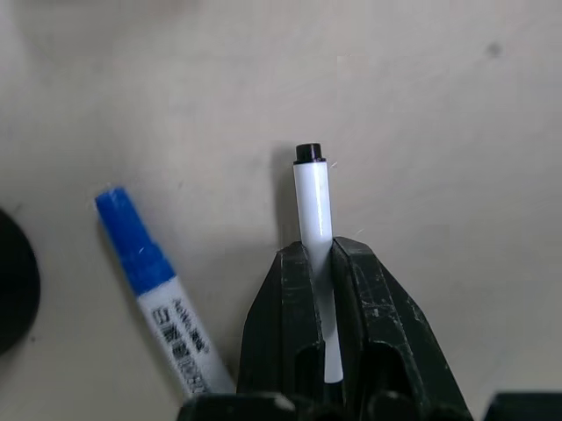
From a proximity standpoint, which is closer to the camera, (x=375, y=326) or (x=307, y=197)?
(x=375, y=326)

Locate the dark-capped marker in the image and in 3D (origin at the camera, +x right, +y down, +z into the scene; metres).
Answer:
(313,205), at (0.009, -0.002, 0.094)

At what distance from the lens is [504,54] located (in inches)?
4.18

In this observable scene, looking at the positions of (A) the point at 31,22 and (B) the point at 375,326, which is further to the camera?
(A) the point at 31,22

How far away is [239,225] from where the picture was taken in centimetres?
10.9

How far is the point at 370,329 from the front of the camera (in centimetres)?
6.3

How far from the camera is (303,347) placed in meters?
0.06

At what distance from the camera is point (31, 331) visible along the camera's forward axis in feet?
0.36

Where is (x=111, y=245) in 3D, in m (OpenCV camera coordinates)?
(-0.052, 0.010, 0.107)

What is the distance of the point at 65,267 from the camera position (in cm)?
10.7

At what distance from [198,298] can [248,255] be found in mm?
21

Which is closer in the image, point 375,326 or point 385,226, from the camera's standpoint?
point 375,326

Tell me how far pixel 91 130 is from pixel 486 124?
122mm

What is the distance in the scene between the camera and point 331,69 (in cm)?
10.5

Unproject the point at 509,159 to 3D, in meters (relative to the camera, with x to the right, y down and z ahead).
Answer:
(0.073, -0.017, 0.109)

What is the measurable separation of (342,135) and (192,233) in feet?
0.18

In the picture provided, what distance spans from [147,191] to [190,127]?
0.02 m

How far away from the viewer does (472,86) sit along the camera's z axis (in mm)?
106
